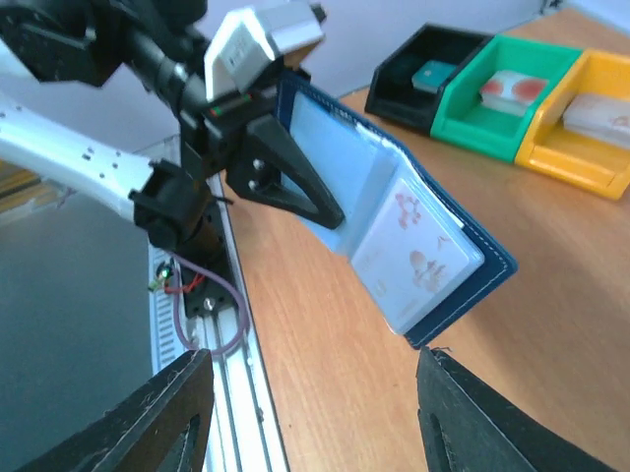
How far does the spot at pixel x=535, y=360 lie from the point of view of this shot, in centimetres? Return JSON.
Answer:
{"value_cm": 37.4}
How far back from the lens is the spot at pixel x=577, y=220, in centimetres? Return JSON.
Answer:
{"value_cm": 45.0}
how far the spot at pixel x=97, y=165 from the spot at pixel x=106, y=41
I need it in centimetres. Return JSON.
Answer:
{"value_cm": 19.1}
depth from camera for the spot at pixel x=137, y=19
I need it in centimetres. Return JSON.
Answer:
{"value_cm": 23.8}
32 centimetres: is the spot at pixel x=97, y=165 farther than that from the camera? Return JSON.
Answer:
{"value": true}
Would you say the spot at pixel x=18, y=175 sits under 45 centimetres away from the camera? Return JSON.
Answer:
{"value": false}
